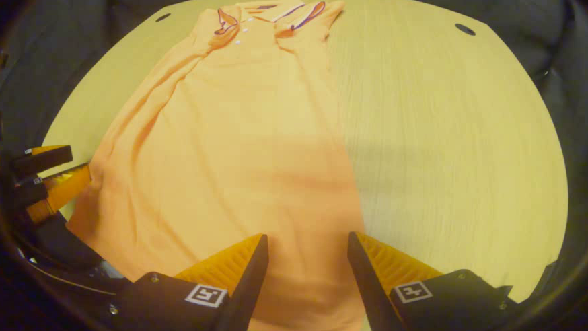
point [190, 194] distance from lens: 18 cm.
direct distance point [182, 200]–point [465, 119]: 32 cm.
estimated 3D distance, point [184, 179] to point [142, 238]: 8 cm.
